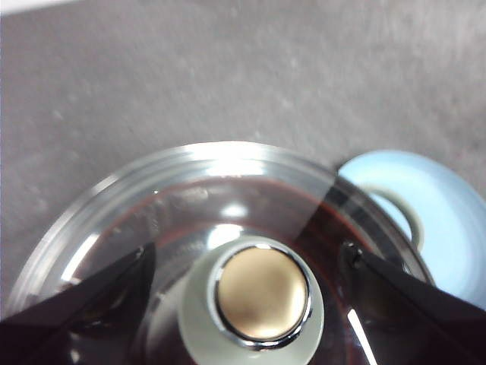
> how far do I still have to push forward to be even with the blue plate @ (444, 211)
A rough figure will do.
27 cm in the pointing direction.
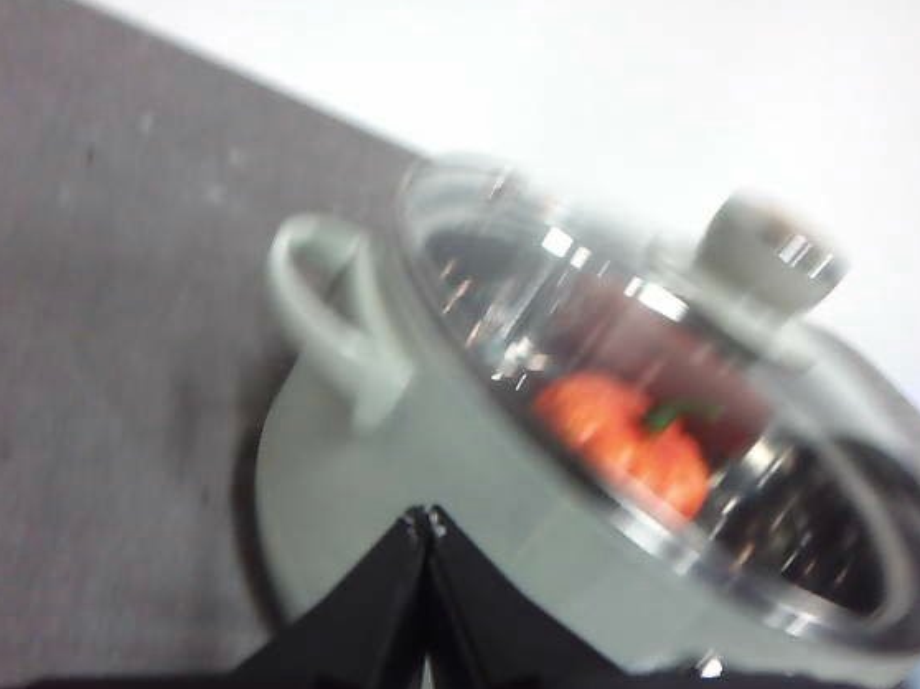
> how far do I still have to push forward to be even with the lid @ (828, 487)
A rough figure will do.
17 cm in the pointing direction.
